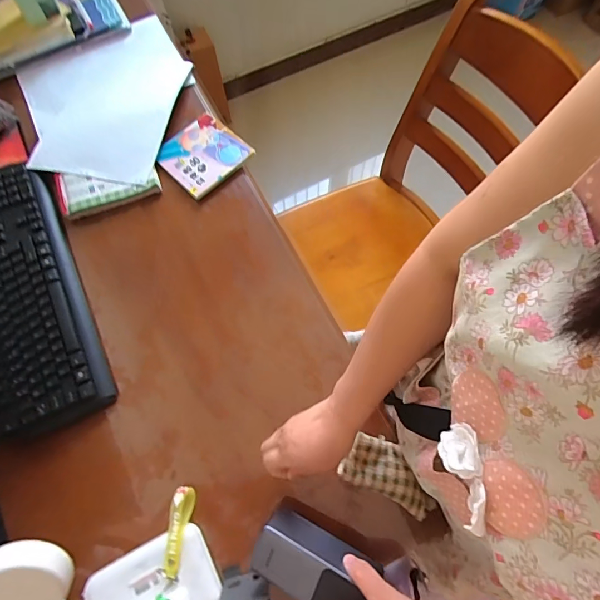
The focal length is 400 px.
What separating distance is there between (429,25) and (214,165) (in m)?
1.853

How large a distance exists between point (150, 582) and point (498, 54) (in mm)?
953

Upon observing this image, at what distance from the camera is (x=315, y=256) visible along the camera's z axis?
100.3 centimetres

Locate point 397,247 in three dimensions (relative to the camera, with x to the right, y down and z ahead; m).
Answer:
(0.250, -0.135, 1.022)

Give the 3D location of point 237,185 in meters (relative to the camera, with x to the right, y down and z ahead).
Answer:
(-0.108, -0.198, 0.685)

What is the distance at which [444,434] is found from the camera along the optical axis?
0.285 meters

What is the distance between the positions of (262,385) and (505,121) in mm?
674

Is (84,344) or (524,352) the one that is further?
(84,344)

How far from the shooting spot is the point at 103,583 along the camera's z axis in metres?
0.467

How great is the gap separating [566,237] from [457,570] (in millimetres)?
411

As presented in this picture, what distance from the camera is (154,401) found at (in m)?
0.558

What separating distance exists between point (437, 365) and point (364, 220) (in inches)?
27.58

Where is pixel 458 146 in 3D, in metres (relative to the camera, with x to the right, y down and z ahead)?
(0.350, -0.339, 0.876)

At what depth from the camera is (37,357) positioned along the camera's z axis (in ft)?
1.827

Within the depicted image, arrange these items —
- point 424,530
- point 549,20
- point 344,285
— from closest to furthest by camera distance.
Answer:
point 424,530 < point 344,285 < point 549,20

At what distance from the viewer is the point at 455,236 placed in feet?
1.086

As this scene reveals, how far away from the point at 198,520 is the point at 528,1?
2293mm

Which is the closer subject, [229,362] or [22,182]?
[229,362]

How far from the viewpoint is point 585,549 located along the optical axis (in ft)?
0.672

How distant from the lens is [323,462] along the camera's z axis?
1.436 feet

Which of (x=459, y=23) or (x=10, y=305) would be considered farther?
(x=459, y=23)

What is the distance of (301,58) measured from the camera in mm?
1795

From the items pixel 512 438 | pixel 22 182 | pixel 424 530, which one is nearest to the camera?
pixel 512 438
